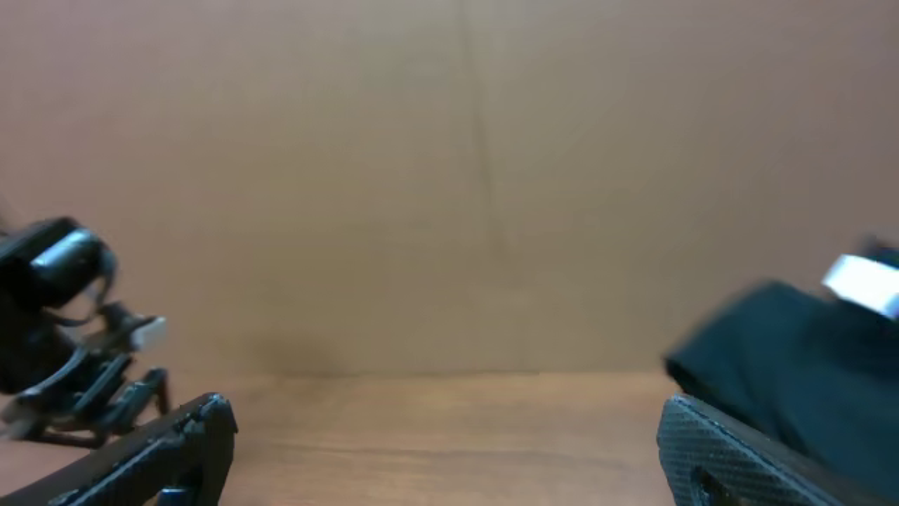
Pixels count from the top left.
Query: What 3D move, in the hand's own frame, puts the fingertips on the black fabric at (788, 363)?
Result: 228 mm to the right, 123 mm down, 173 mm forward.
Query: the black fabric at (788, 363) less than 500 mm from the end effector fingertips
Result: Yes.
